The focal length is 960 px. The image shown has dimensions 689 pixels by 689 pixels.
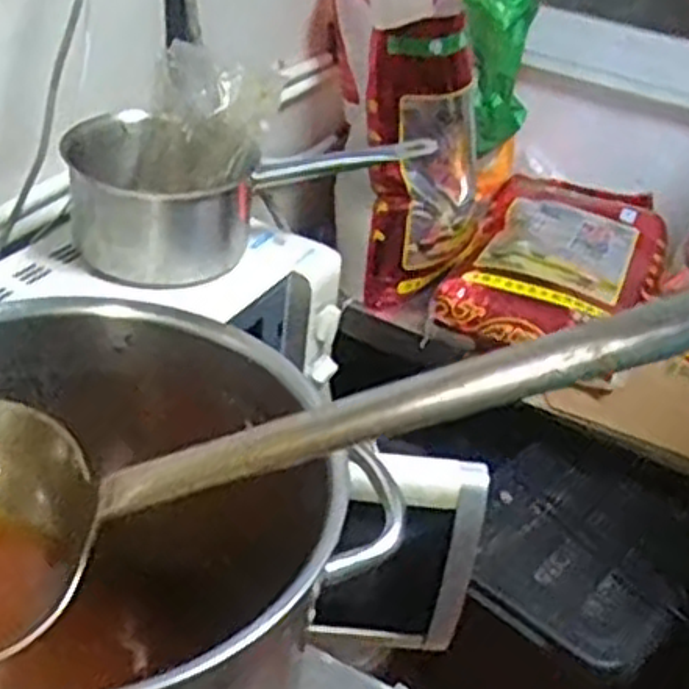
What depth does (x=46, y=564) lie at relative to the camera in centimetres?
42.5

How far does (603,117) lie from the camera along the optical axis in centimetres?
200.8

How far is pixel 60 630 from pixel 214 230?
45.8cm

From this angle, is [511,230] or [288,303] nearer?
[288,303]

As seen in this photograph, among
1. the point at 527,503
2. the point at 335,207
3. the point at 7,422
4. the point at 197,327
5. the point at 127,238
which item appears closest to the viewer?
the point at 7,422

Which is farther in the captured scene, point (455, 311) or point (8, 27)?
point (455, 311)

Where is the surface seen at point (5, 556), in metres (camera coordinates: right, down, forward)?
(-0.147, 0.092, 0.419)

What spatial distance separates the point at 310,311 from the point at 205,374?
494 mm

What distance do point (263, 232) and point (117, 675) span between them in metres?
0.558

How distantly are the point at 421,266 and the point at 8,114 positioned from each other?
837 millimetres

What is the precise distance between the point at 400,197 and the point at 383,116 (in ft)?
0.587

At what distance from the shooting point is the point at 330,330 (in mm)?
1154

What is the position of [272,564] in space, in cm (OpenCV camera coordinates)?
(-5.7, 17.4, 76.1)

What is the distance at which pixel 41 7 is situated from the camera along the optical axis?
3.714 ft

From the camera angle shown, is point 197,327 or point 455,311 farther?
point 455,311

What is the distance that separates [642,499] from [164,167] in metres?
1.089

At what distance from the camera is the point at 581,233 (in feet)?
6.329

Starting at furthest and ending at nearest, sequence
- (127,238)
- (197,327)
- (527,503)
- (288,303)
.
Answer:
(527,503)
(288,303)
(127,238)
(197,327)

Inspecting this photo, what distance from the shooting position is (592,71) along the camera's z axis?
1.880 metres

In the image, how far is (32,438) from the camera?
17.19 inches

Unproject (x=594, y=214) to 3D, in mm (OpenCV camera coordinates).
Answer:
(517, -268, 1972)

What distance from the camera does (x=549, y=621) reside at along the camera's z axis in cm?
147.6

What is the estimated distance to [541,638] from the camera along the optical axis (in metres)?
1.476
